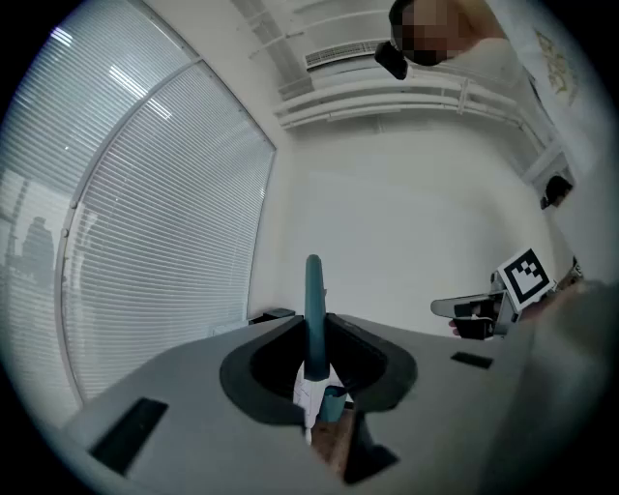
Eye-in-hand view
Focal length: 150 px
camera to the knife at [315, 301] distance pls about 11.0 cm
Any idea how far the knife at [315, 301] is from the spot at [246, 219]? about 105.6 cm
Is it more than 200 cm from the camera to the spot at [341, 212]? no
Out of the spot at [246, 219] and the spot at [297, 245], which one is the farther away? the spot at [297, 245]
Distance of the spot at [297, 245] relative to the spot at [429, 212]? about 112.4 cm
